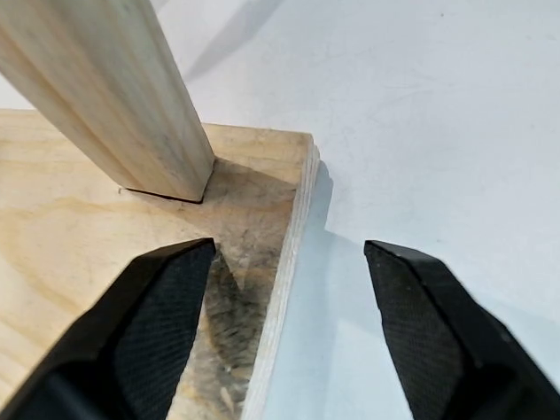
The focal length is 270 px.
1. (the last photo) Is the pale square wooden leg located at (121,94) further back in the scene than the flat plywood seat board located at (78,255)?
no
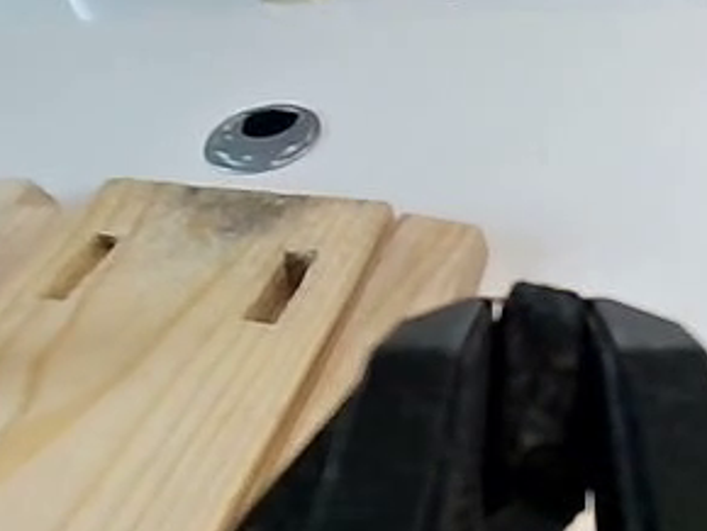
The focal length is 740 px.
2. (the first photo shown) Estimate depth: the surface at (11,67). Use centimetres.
7.1 cm or so.
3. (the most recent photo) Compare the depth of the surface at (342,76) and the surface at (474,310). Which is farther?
The surface at (342,76), it's more distant.
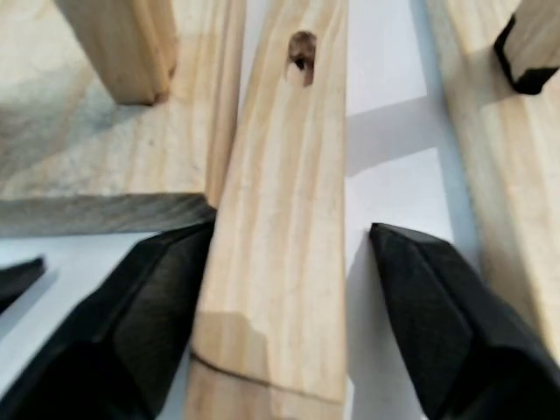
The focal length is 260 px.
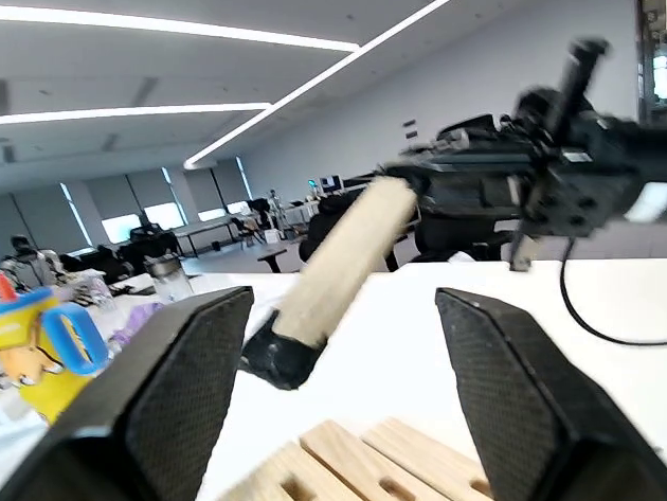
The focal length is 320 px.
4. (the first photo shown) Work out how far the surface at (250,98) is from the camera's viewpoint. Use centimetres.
Looks like 17.5 cm.
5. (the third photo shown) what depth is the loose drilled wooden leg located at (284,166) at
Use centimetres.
The loose drilled wooden leg located at (284,166) sits about 8.3 cm away.
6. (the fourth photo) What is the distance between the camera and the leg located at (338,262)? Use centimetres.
Approximately 12.9 cm.
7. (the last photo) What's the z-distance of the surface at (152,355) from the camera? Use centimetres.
Depth: 5.9 cm.
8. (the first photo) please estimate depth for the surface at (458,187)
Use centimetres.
It's about 12.3 cm away.
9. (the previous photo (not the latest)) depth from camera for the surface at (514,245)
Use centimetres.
Around 8.0 cm.
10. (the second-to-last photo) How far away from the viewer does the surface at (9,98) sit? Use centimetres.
Approximately 9.4 cm.
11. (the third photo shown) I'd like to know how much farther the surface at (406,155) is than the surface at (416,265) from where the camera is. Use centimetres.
Roughly 4.4 cm farther from the camera.
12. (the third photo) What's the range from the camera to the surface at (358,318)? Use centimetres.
9.0 cm.
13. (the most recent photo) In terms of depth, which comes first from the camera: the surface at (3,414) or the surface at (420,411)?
The surface at (420,411).
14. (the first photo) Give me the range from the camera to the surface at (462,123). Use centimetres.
The surface at (462,123) sits about 13.5 cm away.
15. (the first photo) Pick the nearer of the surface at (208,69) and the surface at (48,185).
Looks like the surface at (48,185).
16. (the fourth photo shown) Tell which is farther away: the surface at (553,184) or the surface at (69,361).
Looks like the surface at (69,361).
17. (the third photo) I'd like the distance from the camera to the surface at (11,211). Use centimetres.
I'd estimate 8.3 cm.
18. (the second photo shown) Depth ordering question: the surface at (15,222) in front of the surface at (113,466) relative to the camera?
no
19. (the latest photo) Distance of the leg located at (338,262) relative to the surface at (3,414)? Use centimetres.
The distance is about 62.4 cm.
